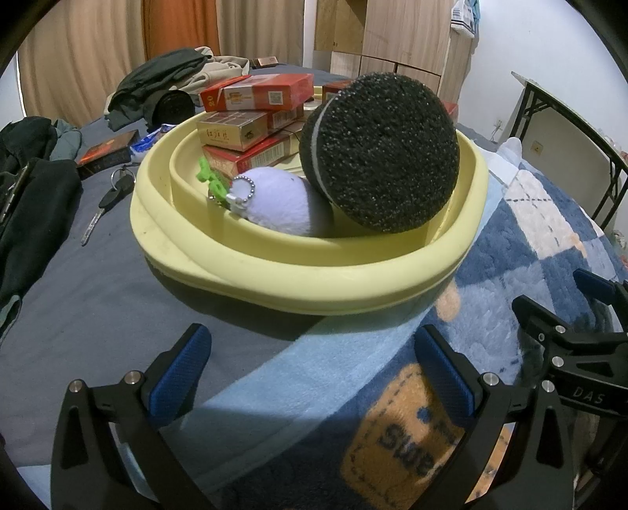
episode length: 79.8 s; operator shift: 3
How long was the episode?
79.8 s

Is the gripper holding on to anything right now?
No, its jaws are open and nothing is between them.

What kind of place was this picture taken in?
A bedroom, over a bed

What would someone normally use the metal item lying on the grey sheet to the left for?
Opening a lock

Length of the straight line joining the lilac plush ball located at (281,200) and the loose key located at (106,206)? No need to be exact. Don't use digits.
one hundred sixty-five millimetres

